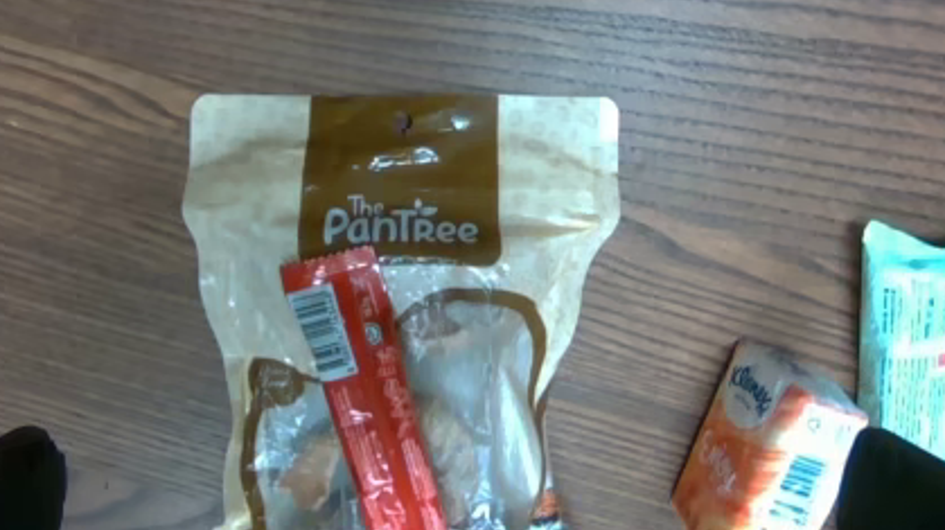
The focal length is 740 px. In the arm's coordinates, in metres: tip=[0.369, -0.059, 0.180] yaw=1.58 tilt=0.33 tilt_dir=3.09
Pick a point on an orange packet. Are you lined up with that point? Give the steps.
Orange packet: pixel (761, 479)
Spot straight below the gripper: (428, 248)
Gap right in the picture: about 0.111 m
Gap up in the picture: about -0.074 m
Picture right, in the arm's axes = (cos(yaw), sin(yaw)) = (cos(1.58), sin(1.58)) = (-0.009, 1.000)
Picture up, in the arm's axes = (-sin(yaw), cos(yaw)) = (-1.000, -0.009)
Move = gap right * picture right + gap up * picture up = 0.111 * (-0.009, 1.000) + (-0.074) * (-1.000, -0.009) = (0.073, 0.112) m
New position = tip + move = (0.369, -0.059) + (0.073, 0.112) = (0.442, 0.053) m
Distance to move = sqrt(0.073^2 + 0.112^2) = 0.134 m
Lined up (within 0.02 m)? 0.134 >= 0.02, so no
